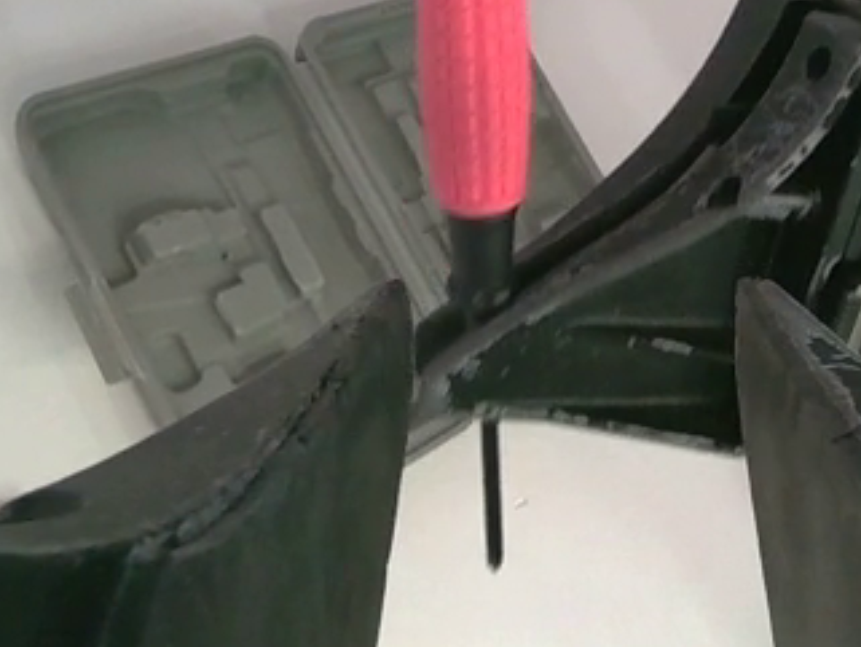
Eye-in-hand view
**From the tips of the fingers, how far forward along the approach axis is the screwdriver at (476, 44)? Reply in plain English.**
Looks like 2.5 inches.

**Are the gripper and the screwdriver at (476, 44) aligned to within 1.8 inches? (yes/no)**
Yes.

